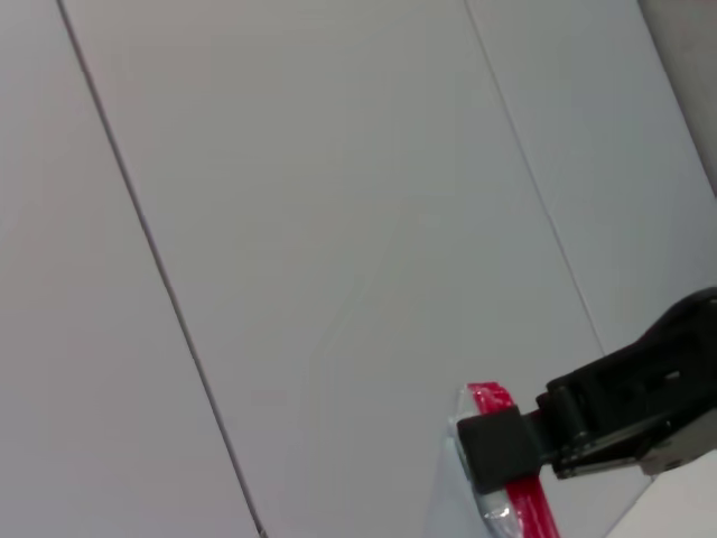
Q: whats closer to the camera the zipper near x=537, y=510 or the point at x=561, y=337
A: Looks like the zipper near x=537, y=510.
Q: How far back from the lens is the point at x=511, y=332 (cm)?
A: Looks like 57.6 centimetres.
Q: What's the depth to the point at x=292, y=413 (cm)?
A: Around 42.3 centimetres.
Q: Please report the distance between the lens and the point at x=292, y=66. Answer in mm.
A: About 487 millimetres.
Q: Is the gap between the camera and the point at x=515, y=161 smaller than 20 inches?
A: no
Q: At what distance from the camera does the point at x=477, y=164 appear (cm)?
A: 59.7 centimetres from the camera.
